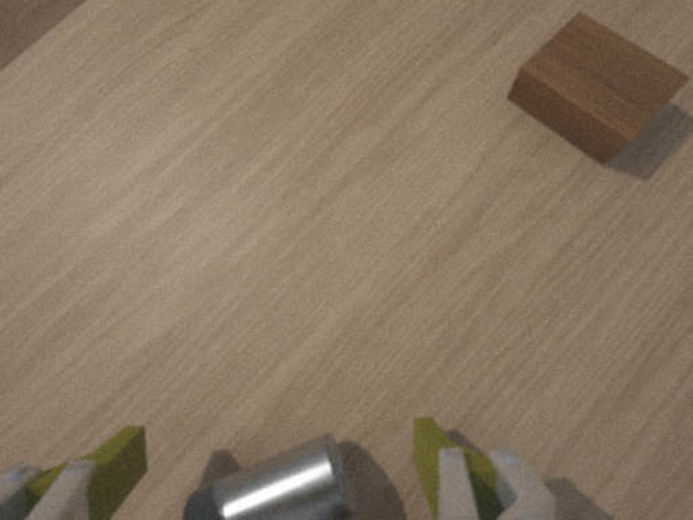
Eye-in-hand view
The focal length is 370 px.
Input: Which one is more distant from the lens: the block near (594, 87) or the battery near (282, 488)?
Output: the block
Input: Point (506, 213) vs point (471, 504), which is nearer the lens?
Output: point (471, 504)
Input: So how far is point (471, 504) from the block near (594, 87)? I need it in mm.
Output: 152 mm
